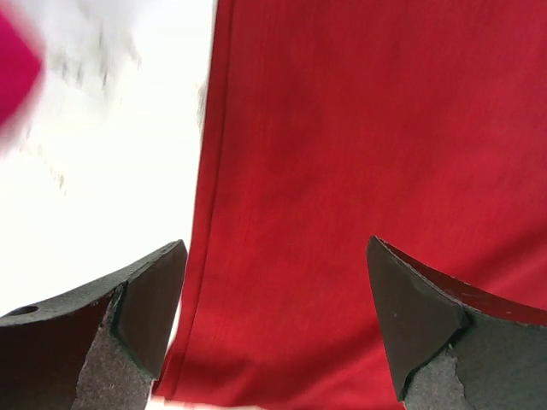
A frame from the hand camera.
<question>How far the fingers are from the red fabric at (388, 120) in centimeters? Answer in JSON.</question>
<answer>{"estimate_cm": 11.4}</answer>
